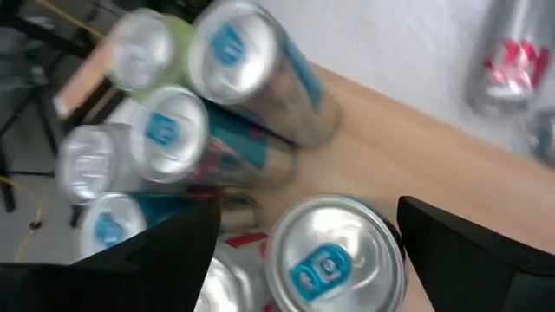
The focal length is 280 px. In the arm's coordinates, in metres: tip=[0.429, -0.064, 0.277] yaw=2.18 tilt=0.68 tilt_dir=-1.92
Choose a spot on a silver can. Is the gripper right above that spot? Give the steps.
Silver can: at (336, 256)
Where the gripper would land: (306, 207)
Error right in the image ≈ 0.011 m
Error up in the image ≈ -0.017 m
Image right, in the arm's axes = (cos(yaw), sin(yaw)) = (cos(2.18), sin(2.18)) = (-0.572, 0.820)
Image up, in the arm's axes = (-sin(yaw), cos(yaw)) = (-0.820, -0.572)
Move = error right × image right + error up × image up = 0.011 × (-0.572, 0.820) + (-0.017) × (-0.820, -0.572) = (0.008, 0.019) m
Target = tip + move = (0.429, -0.064) + (0.008, 0.019) = (0.437, -0.045) m
Length of the move = √(0.008² + 0.019²) = 0.021 m
Lined up (within 0.02 m)? 0.021 ≥ 0.02, so no
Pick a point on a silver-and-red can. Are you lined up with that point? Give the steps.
Silver-and-red can: at (512, 61)
Where the gripper would land: (306, 207)
Error right in the image ≈ 0.138 m
Error up in the image ≈ 0.143 m
Image right, in the arm's axes = (cos(yaw), sin(yaw)) = (cos(2.18), sin(2.18)) = (-0.572, 0.820)
Image up, in the arm's axes = (-sin(yaw), cos(yaw)) = (-0.820, -0.572)
Move = error right × image right + error up × image up = 0.138 × (-0.572, 0.820) + 0.143 × (-0.820, -0.572) = (-0.196, 0.031) m
Target = tip + move = (0.429, -0.064) + (-0.196, 0.031) = (0.233, -0.033) m
Length of the move = √((-0.196)² + 0.031²) = 0.198 m
Lined up (within 0.02 m)? 0.198 ≥ 0.02, so no
